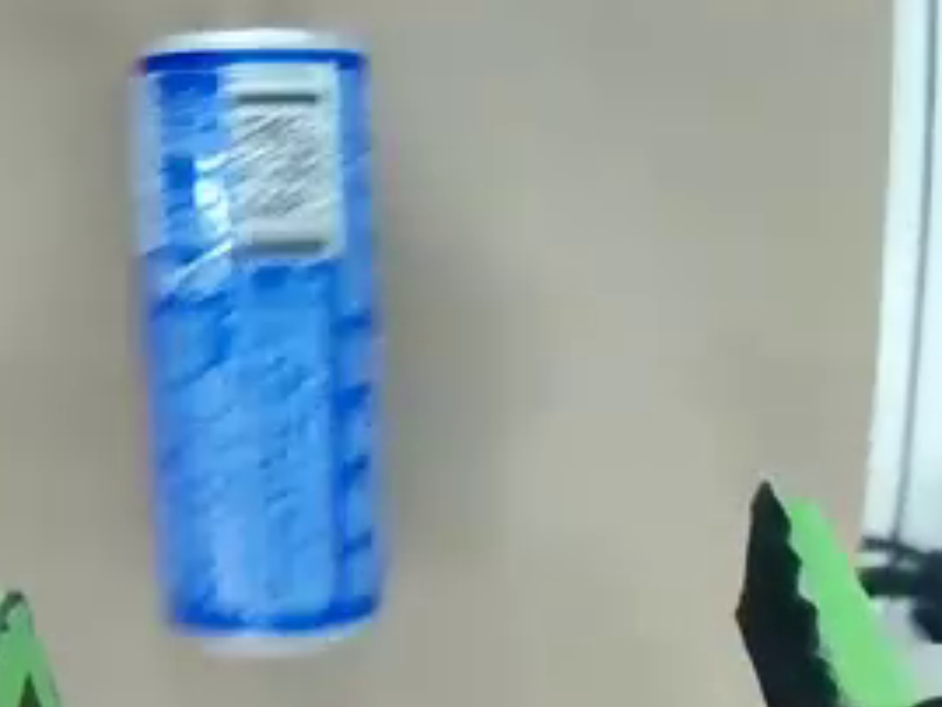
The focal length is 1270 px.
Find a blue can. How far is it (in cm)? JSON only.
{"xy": [257, 236], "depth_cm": 25.6}
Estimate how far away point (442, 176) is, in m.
0.313
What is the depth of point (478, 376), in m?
0.320
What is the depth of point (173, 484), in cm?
26.8
